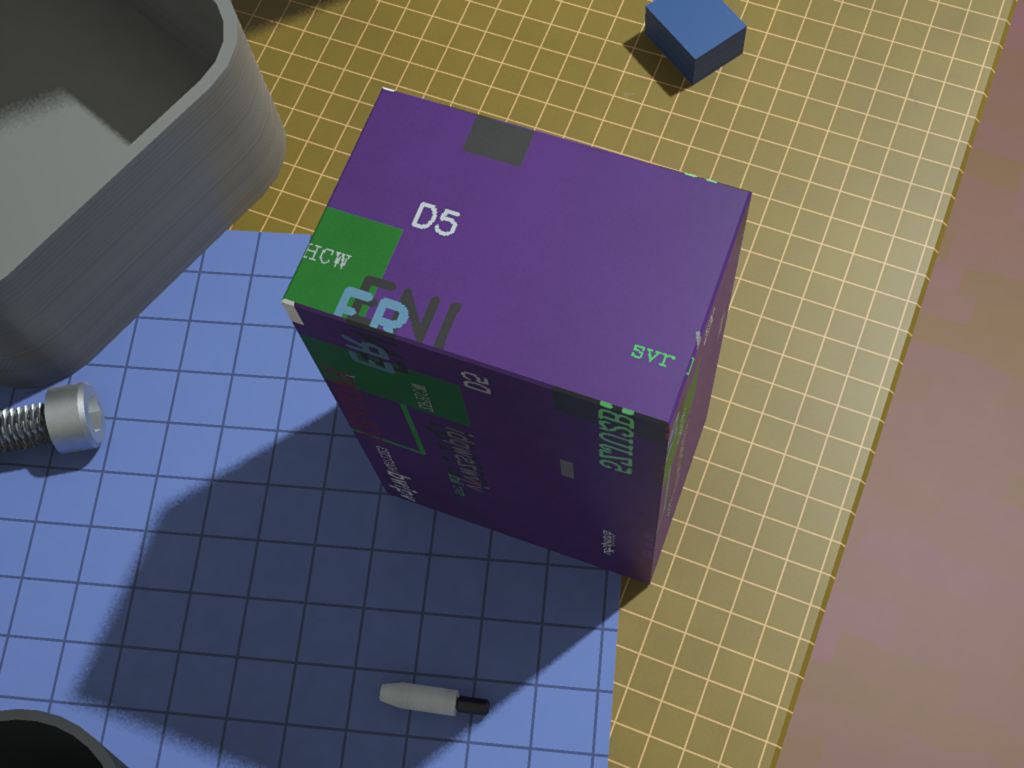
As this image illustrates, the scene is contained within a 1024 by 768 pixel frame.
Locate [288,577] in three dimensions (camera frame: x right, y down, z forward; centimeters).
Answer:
(-7.9, 6.9, 45.9)

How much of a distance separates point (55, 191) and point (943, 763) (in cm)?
88.3

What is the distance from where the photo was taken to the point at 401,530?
463 millimetres

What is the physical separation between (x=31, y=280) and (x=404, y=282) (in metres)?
0.18

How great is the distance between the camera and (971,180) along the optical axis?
1.29m

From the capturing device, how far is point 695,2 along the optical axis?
0.52 m

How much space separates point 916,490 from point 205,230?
0.85 metres

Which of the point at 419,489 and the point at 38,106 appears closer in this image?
the point at 419,489

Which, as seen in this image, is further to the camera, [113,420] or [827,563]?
[113,420]

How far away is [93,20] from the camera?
55.2cm

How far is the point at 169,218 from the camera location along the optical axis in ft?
1.57

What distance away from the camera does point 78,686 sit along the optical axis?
1.478ft

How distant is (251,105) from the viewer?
0.48m

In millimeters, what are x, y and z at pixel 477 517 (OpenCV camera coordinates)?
(-12, 46, 450)

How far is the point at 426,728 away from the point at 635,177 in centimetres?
21.2

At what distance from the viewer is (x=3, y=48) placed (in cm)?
54.9

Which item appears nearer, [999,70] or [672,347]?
[672,347]
